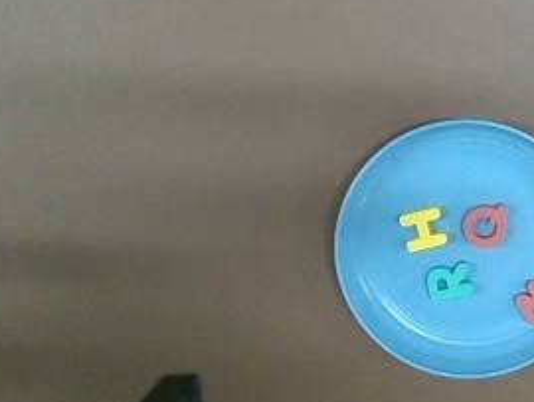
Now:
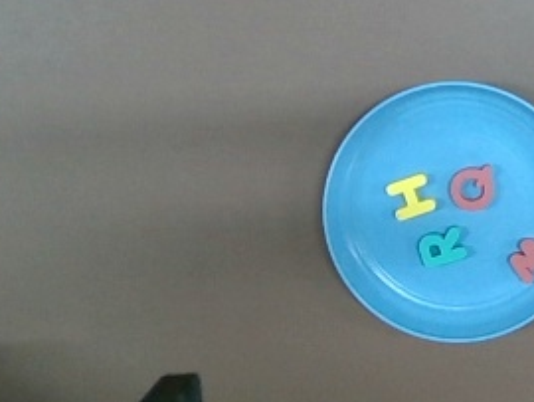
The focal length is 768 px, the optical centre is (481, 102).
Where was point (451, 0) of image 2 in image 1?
[480, 38]
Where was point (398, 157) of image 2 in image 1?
[413, 188]
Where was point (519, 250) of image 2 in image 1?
[526, 291]
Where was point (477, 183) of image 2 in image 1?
[490, 221]
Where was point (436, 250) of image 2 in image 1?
[443, 284]
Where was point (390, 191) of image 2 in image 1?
[403, 221]
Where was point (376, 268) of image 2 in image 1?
[383, 297]
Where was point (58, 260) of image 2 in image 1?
[65, 262]
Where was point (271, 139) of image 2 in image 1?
[289, 160]
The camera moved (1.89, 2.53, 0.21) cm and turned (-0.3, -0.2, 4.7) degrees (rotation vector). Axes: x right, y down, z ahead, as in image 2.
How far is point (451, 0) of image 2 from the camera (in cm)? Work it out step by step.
Match in image 1: (480, 38)
Lens distortion: small
Without the rotation = (480, 38) rotated by (0.3, 0.2, -4.7) degrees = (477, 34)
Shift in y = 34 - 0 = 34 px
Pixels from centre = 34 - 102 = -68 px
Depth = (focal length * move down - pixels from centre * move ahead) / shift = (768 * 2.53 - (-68) * 0.21) / 34 = (1943.04 - (-14.28)) / 34 = 1957.32 / 34 = 57.6 cm
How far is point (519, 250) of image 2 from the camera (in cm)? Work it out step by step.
Match in image 1: (526, 291)
Lens distortion: small
Without the rotation = (526, 291) rotated by (0.3, 0.2, -4.7) degrees = (544, 282)
Shift in y = 282 - 250 = 32 px
Pixels from centre = 282 - 102 = 180 px
Depth = (focal length * move down - pixels from centre * move ahead) / shift = (768 * 2.53 - 180 * 0.21) / 32 = (1943.04 - 37.8) / 32 = 1905.24 / 32 = 59.5 cm
